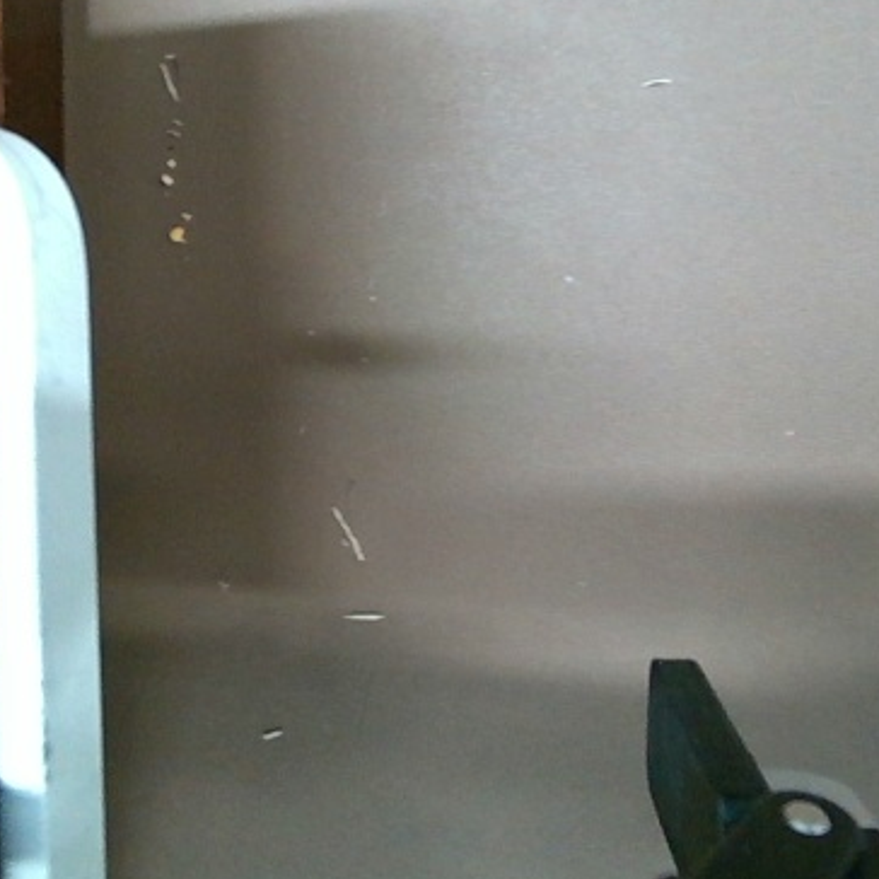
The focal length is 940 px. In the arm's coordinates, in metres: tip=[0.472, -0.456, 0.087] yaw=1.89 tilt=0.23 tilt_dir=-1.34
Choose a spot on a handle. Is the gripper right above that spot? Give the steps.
Handle: pixel (44, 462)
Spot straight below the gripper: (479, 527)
Gap right in the picture ≈ -0.026 m
Gap up in the picture ≈ 0.050 m
Picture right, in the arm's axes = (cos(yaw), sin(yaw)) = (cos(1.89), sin(1.89)) = (-0.314, 0.949)
Picture up, in the arm's axes = (-sin(yaw), cos(yaw)) = (-0.949, -0.314)
Move = gap right × picture right + gap up × picture up = -0.026 × (-0.314, 0.949) + 0.050 × (-0.949, -0.314) = (-0.039, -0.040) m
Target = tip + move = (0.472, -0.456) + (-0.039, -0.040) = (0.433, -0.496) m
Length of the move = √((-0.039)² + (-0.040)²) = 0.056 m
Lined up (within 0.02 m)? 0.056 ≥ 0.02, so no
